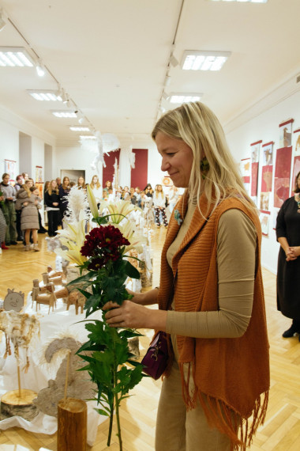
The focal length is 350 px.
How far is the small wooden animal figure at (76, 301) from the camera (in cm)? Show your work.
Edge pixels: (75, 290), (75, 314)
Real size ≈ 16.0 cm
Size in pixels = 314 − 290 = 24 px
Depth = focal length × real size / size in pixels = 350 × 16.0 / 24 = 233.3 cm
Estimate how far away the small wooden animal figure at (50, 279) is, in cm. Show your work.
Edge pixels: (42, 277), (62, 279)
Real size ≈ 14.7 cm
Size in pixels = √((62 − 42)² + (279 − 277)²) = 20 px
Depth = focal length × real size / size in pixels = 350 × 14.7 / 20 = 257.2 cm
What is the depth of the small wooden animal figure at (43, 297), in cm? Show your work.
Edge pixels: (36, 286), (36, 311)
Real size ≈ 16.7 cm
Size in pixels = 311 − 286 = 25 px
Depth = focal length × real size / size in pixels = 350 × 16.7 / 25 = 233.8 cm
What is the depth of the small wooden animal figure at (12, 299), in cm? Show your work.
Edge pixels: (13, 289), (13, 311)
Real size ≈ 13.0 cm
Size in pixels = 311 − 289 = 22 px
Depth = focal length × real size / size in pixels = 350 × 13.0 / 22 = 206.8 cm
